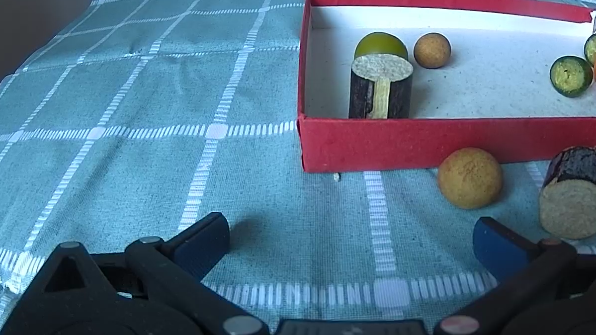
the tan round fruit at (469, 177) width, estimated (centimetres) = 2.9
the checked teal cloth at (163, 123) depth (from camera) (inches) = 8.4
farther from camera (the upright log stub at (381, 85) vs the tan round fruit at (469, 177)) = upright log stub
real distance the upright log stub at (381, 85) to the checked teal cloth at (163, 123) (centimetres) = 13.9
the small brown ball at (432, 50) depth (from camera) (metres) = 0.247
